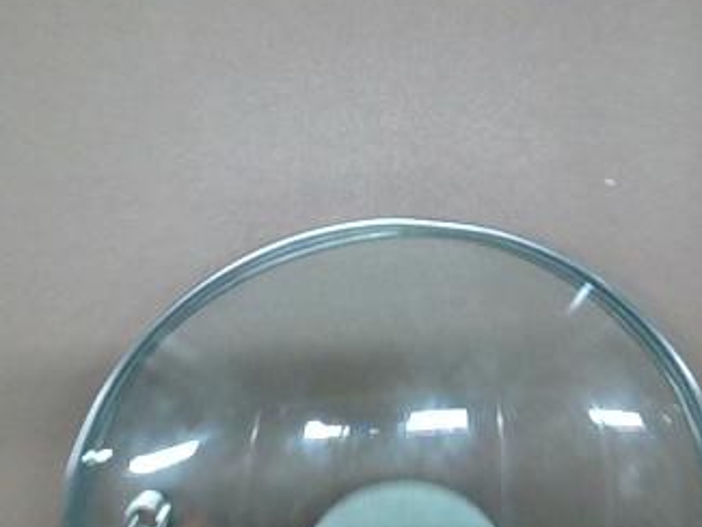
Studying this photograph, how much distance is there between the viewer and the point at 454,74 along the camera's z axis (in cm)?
29.4

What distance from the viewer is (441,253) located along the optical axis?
11.55 inches

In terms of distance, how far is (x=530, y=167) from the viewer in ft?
0.966

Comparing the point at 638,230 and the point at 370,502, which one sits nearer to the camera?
the point at 370,502

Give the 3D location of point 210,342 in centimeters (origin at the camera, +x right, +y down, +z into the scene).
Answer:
(-4.9, 2.8, 29.1)

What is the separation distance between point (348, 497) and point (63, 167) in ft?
0.494

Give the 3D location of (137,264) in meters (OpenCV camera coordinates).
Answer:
(-0.073, 0.001, 0.291)

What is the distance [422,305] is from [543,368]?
0.049 metres

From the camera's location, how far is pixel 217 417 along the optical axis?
0.955ft

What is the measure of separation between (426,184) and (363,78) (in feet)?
0.136

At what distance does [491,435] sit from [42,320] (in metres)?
0.162

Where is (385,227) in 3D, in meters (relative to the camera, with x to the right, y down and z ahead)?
(0.012, -0.012, 0.293)

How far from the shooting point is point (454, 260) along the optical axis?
293 millimetres

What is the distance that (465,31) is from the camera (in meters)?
0.294

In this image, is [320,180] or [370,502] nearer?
[370,502]

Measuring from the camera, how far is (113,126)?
0.291 metres

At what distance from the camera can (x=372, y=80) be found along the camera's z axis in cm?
29.3

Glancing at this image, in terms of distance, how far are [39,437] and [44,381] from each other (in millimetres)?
20

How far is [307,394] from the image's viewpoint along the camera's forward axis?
0.292m

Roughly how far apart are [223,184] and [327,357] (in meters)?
0.069
